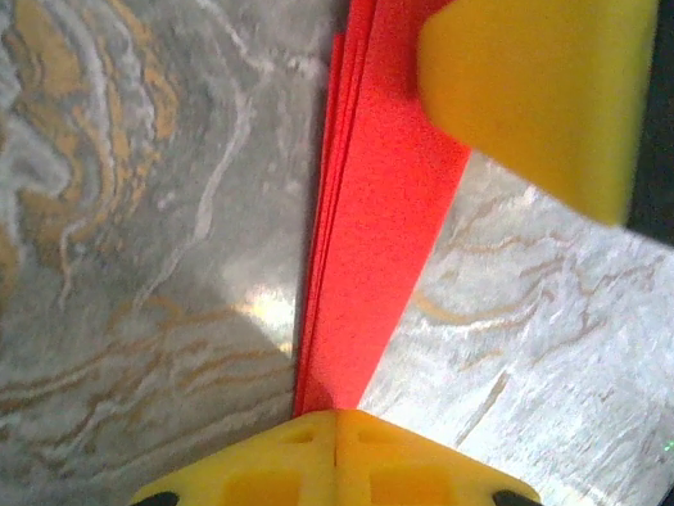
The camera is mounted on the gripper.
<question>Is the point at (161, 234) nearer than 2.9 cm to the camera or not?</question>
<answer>No</answer>
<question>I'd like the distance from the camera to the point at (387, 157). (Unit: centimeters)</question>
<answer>8.3 cm</answer>
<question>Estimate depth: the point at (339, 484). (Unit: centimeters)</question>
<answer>6.4 cm</answer>
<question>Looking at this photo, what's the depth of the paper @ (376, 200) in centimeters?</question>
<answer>8.5 cm</answer>
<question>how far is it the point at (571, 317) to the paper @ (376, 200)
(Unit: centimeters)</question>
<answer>10.0 cm</answer>
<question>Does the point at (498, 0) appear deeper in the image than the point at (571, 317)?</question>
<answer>No</answer>
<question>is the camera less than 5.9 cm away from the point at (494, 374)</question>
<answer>No</answer>
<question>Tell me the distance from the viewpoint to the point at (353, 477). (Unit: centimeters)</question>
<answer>6.6 cm</answer>
